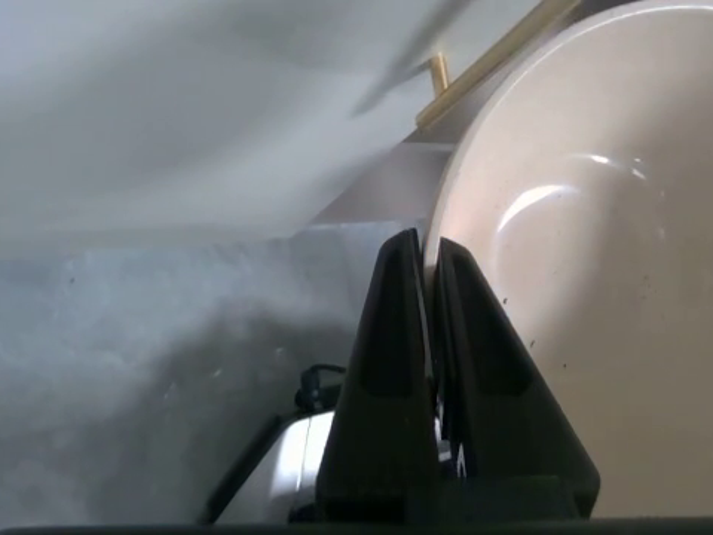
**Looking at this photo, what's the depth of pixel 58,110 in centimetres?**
24.7

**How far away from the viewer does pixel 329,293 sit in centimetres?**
85.7

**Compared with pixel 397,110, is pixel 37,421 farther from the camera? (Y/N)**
Y

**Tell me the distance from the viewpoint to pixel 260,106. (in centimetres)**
27.4

